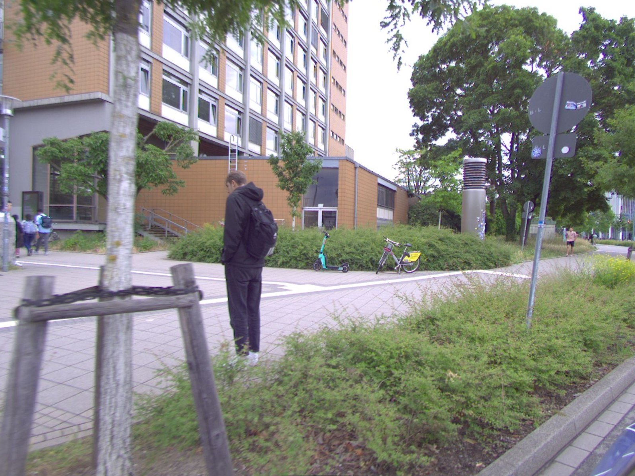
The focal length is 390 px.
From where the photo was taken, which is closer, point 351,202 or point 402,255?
point 402,255

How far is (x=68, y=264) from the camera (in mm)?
13037

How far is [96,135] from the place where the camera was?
18.5 meters

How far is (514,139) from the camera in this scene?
36.1 meters

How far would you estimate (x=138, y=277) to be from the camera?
9.96m

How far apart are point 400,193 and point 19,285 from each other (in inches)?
1130

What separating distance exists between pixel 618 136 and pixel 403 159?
59.4m

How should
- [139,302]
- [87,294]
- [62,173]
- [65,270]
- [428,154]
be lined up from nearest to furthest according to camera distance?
1. [139,302]
2. [87,294]
3. [65,270]
4. [62,173]
5. [428,154]

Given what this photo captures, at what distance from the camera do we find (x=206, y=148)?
101 feet

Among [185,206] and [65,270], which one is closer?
[65,270]

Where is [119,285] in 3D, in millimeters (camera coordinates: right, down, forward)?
(-4130, 962, 8307)

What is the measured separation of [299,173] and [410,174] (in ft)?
177

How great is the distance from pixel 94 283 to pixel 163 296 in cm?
225

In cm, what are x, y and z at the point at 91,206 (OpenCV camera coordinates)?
(-1273, -172, 2234)

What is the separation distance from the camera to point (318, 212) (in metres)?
21.7

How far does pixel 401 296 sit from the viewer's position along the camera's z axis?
26.1ft

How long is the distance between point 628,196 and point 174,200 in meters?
21.5

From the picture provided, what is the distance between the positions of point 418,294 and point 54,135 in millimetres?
22594

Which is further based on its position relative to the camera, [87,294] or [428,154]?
[428,154]

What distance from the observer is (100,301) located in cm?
670

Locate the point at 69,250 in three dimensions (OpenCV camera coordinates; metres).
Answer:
(-10.89, 0.51, 17.47)

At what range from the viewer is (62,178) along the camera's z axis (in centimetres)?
1776

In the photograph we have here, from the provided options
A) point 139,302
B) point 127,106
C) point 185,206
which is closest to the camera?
point 127,106
